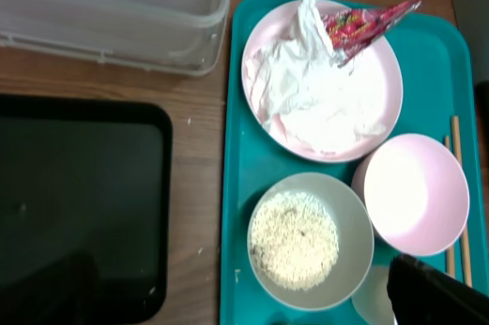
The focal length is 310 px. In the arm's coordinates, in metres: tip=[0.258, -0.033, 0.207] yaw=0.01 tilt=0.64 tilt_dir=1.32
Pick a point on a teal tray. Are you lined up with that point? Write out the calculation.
Teal tray: at (427, 43)
Where the gripper would land if lowered straight down: (200, 224)
Error right in the picture: about 0.279 m
Error up in the picture: about 0.227 m
Picture right, in the arm's axes = (cos(yaw), sin(yaw)) = (cos(0.01), sin(0.01)) = (1.000, 0.010)
Picture up, in the arm's axes = (-sin(yaw), cos(yaw)) = (-0.010, 1.000)
Move = error right * picture right + error up * picture up = 0.279 * (1.000, 0.010) + 0.227 * (-0.010, 1.000) = (0.277, 0.230) m
Goal = tip + move = (0.258, -0.033) + (0.277, 0.230) = (0.535, 0.197) m
Distance to move = sqrt(0.277^2 + 0.230^2) = 0.360 m
Lined up (within 0.02 m)? 0.360 >= 0.02, so no
